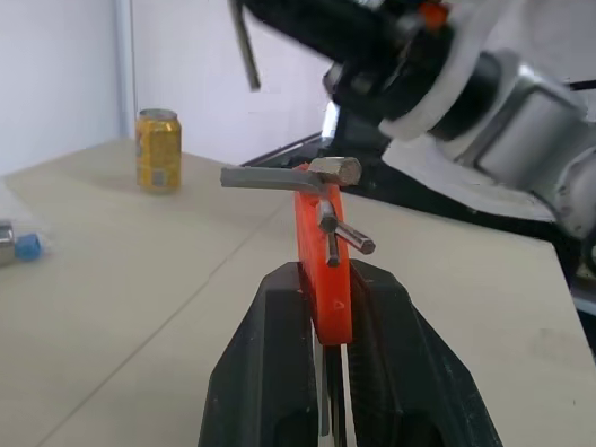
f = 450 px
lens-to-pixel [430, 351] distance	3 inches.
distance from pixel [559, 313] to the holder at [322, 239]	21 inches.
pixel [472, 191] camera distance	29 inches.
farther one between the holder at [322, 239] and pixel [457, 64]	Pixel [457, 64].
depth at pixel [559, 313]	20 inches.
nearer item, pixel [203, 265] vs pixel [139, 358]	Pixel [139, 358].
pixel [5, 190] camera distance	20 inches.
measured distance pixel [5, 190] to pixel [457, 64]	20 inches.
